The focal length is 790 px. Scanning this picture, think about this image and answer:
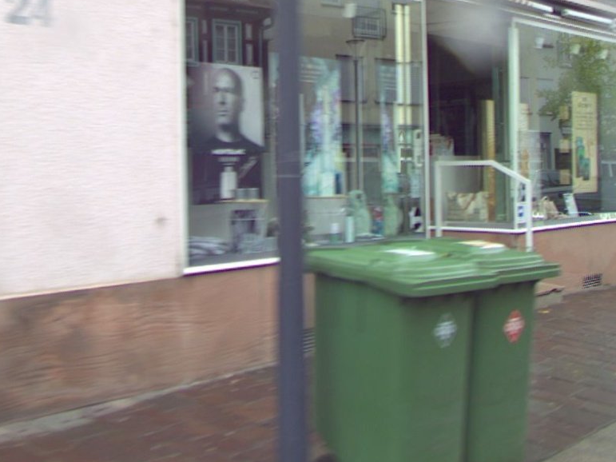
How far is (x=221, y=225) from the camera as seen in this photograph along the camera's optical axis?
691 centimetres

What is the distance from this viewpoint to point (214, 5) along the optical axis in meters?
8.77

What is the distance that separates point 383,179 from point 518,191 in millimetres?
1705

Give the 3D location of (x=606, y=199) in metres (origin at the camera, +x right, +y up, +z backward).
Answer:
(3.70, 0.42, -10.92)

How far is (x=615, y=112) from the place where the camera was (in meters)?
10.9

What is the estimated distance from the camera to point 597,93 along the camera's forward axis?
11.0 m

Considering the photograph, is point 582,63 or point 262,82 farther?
point 582,63

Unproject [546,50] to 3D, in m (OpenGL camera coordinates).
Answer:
(2.91, 2.18, -10.42)

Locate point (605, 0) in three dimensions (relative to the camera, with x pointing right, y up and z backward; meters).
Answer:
(3.47, 2.66, -10.04)

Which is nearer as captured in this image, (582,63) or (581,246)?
(581,246)

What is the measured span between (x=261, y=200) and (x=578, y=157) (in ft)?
15.9

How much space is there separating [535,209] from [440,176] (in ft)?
3.30

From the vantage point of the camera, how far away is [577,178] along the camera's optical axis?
11.2m

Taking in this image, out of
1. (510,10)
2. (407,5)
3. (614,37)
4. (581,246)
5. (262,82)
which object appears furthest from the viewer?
(614,37)

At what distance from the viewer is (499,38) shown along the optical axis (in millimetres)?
10203

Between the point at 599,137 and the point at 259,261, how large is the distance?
21.5 feet

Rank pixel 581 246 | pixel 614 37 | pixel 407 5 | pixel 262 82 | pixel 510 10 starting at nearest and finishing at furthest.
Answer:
pixel 262 82 → pixel 407 5 → pixel 510 10 → pixel 581 246 → pixel 614 37

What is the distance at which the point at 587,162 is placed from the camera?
1088 centimetres

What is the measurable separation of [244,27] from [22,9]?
555 centimetres

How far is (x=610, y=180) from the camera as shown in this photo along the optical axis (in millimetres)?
11014

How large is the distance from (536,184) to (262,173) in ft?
9.51

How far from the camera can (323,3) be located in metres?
7.51
